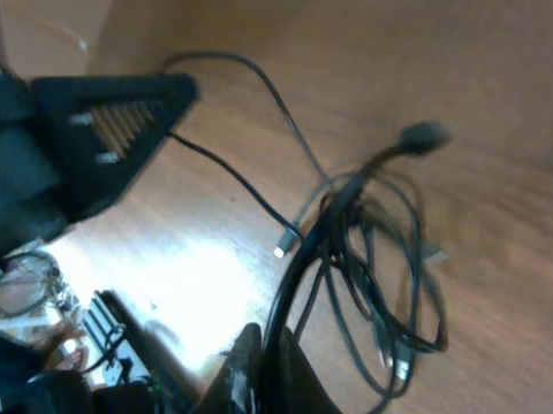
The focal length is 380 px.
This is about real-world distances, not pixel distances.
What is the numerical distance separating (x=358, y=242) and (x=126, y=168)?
21.5 centimetres

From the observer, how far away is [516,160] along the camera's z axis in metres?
0.27

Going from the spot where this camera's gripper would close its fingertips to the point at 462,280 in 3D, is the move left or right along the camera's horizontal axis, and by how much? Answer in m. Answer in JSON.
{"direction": "right", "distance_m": 0.141}

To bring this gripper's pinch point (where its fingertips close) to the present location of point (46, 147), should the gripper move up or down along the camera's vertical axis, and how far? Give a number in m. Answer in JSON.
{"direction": "up", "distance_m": 0.062}

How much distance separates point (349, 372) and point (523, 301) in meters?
0.15

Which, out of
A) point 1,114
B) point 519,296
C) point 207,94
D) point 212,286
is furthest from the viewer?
point 207,94

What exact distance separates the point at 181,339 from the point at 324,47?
1.225ft

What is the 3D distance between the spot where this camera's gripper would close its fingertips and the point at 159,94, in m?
0.16

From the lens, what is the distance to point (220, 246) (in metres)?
0.44

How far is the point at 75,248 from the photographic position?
2.122 ft

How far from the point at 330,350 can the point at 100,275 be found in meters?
0.41

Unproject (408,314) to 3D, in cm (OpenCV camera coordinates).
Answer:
(10.6, 8.6, 30.1)

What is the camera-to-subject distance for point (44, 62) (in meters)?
0.68

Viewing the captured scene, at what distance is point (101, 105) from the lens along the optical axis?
0.19m

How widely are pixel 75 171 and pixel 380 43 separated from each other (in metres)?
0.30

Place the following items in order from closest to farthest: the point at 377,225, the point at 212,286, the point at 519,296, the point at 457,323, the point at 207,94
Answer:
the point at 519,296, the point at 457,323, the point at 377,225, the point at 212,286, the point at 207,94

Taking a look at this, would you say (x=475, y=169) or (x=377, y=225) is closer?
(x=475, y=169)

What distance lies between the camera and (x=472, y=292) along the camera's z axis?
0.907 ft

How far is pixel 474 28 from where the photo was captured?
0.31 metres

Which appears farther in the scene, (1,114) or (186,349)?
(186,349)

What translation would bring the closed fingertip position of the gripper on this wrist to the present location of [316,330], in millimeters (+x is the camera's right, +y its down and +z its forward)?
(38, 80, 253)

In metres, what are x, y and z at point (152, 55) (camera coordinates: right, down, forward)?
(-0.200, -0.244, 0.597)

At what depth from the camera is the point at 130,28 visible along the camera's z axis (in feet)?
2.16

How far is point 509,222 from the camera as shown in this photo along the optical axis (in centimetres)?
26.9

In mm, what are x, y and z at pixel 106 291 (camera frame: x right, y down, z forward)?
(-260, 129, 566)

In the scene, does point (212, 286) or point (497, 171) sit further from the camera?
point (212, 286)

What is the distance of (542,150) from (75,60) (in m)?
0.77
